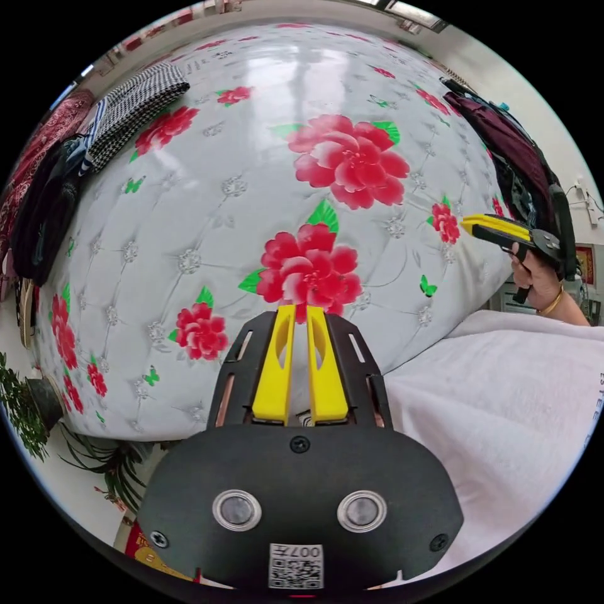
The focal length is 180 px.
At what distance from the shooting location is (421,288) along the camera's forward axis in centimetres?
22.6

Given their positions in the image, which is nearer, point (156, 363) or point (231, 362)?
point (231, 362)

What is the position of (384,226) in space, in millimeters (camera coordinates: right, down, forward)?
(111, -110, 214)

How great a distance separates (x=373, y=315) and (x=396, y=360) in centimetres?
8.2

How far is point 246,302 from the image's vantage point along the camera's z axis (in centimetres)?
20.9

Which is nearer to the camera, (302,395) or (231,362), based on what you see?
(231,362)

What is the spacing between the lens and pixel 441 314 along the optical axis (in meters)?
0.235

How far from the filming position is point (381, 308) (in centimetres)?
22.2

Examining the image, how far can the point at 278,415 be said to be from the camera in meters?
0.060

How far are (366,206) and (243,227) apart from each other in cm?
16.3

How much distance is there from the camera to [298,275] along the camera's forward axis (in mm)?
211

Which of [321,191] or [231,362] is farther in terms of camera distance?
[321,191]

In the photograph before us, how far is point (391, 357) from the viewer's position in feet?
0.757

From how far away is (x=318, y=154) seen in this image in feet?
0.638

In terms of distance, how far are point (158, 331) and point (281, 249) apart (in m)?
0.208

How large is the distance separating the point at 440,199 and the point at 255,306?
0.350 metres

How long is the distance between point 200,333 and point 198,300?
0.139 feet

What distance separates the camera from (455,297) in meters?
0.236

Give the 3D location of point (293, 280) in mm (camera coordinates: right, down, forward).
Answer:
(-12, -32, 211)

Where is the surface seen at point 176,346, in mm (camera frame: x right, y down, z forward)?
(-176, 55, 204)

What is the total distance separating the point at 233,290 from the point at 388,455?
0.211 m
